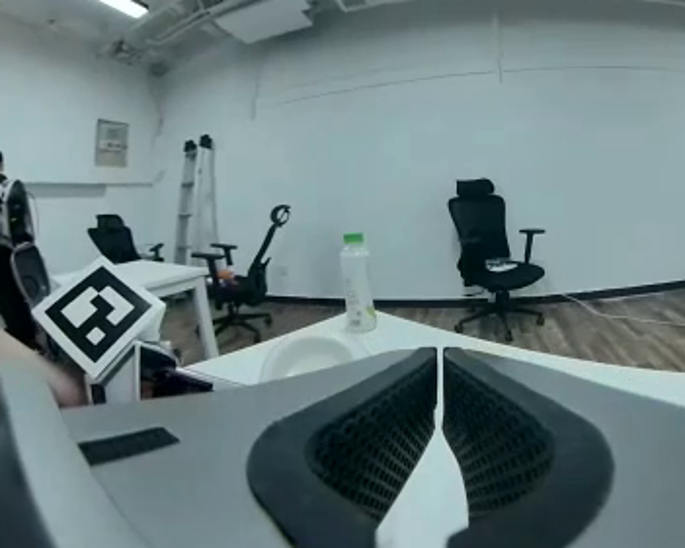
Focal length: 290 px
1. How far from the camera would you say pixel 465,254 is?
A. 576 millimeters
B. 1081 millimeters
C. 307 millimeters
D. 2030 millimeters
D. 2030 millimeters
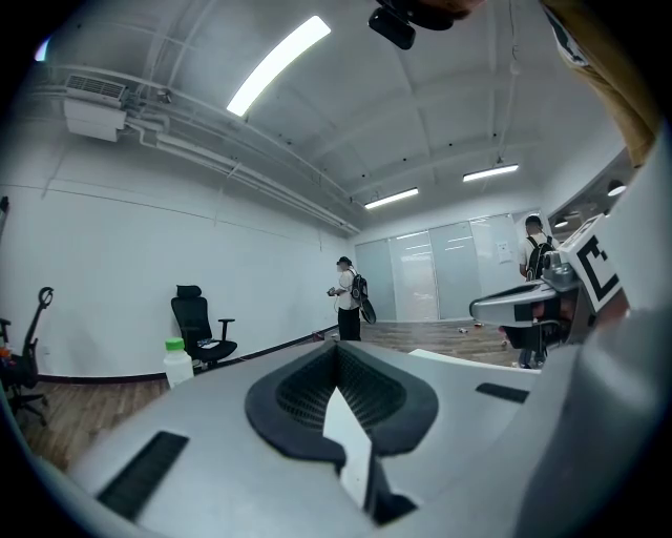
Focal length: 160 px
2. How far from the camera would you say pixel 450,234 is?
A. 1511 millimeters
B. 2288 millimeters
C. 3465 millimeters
C. 3465 millimeters
